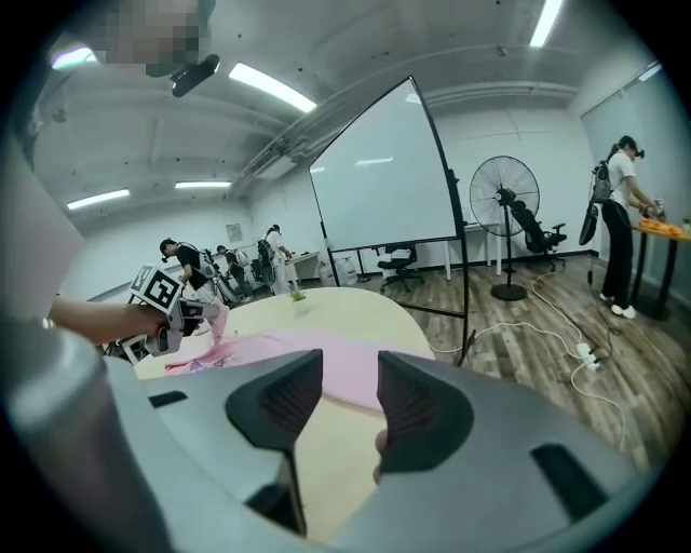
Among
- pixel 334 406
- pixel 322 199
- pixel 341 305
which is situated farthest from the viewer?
pixel 322 199

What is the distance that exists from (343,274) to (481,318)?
98.03 inches

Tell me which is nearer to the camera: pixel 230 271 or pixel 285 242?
pixel 230 271

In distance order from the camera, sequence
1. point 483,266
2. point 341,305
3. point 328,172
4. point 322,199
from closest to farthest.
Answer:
point 341,305, point 328,172, point 322,199, point 483,266

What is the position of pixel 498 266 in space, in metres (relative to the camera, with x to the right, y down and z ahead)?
(2.082, -0.078, 1.840)

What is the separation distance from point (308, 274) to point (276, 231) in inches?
59.43

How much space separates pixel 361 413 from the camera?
6.58 inches

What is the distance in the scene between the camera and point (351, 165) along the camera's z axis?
3.361ft

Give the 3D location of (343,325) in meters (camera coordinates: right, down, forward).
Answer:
(-0.018, 0.136, 0.396)

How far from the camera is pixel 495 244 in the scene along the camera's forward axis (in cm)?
211.1

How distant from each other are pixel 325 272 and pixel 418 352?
3.159 m

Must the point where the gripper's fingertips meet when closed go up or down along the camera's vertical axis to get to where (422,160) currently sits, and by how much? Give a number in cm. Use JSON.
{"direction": "up", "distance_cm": 60.1}

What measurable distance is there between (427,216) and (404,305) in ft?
2.076

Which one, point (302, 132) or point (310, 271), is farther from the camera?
point (310, 271)

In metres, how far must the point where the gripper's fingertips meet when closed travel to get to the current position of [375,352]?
0.201

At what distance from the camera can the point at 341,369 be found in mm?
253

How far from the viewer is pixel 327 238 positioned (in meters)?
1.569

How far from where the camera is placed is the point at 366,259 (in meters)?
3.311

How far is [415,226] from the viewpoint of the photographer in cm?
84.7

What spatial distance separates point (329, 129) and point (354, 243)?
2.866 meters

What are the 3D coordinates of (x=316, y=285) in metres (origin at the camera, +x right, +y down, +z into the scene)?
(-0.782, 0.319, 3.657)

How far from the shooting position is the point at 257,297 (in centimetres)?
385.9

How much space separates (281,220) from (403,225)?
406.2cm

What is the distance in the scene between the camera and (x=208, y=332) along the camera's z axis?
0.504 m

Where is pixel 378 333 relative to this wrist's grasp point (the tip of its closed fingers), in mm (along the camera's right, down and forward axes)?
(66, 79, 228)

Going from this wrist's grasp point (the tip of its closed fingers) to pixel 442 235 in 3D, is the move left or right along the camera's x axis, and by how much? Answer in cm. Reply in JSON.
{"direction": "right", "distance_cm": 46.5}
